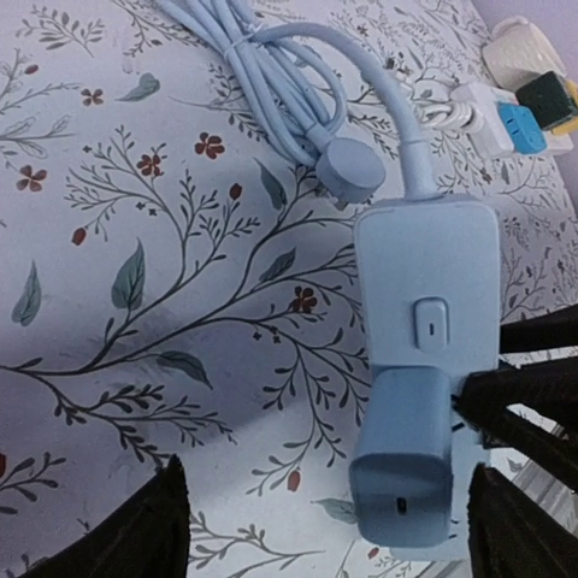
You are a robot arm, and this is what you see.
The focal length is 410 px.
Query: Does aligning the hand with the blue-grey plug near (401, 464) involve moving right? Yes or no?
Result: Yes.
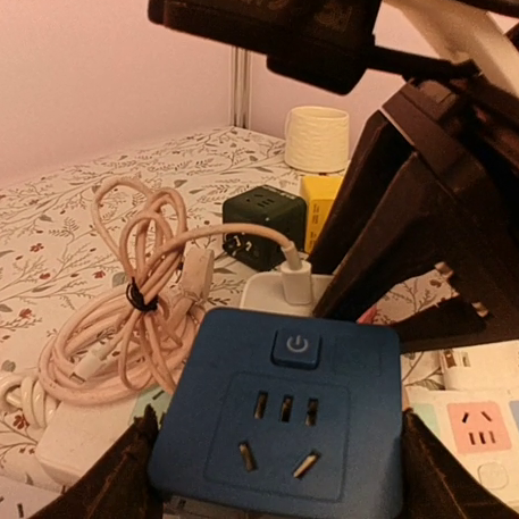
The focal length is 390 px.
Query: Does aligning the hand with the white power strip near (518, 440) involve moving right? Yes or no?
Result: Yes.
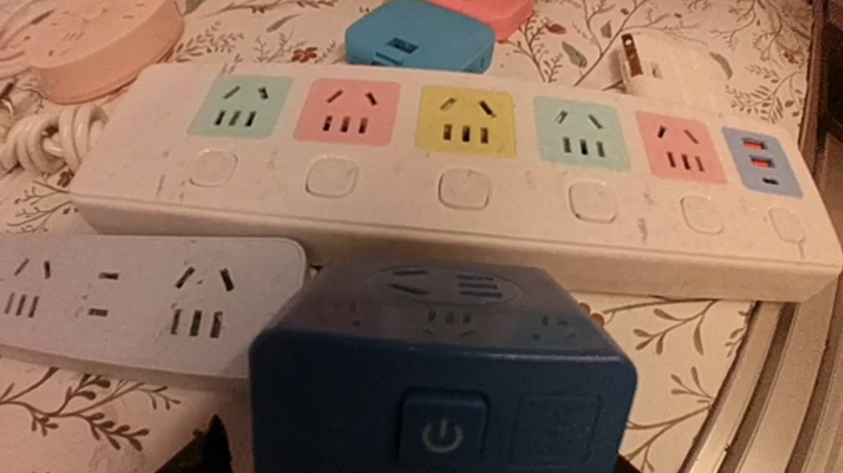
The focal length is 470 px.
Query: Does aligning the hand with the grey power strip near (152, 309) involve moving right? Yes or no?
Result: No.
